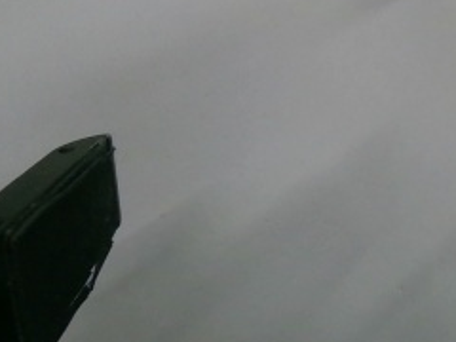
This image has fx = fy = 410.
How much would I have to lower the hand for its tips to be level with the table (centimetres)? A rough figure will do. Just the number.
2
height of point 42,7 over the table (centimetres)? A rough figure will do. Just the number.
0
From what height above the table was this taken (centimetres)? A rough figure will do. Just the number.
12
